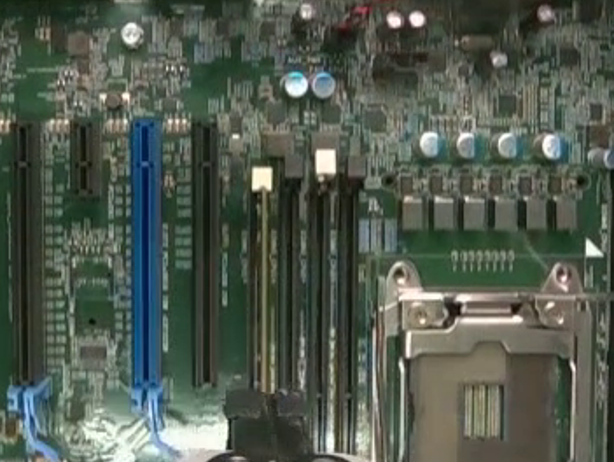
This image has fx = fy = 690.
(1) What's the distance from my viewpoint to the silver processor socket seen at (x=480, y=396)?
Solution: About 25.5 centimeters from the camera.
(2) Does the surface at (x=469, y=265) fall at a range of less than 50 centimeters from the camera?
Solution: Yes.
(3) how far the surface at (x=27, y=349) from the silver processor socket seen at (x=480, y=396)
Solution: ~15.9 centimeters
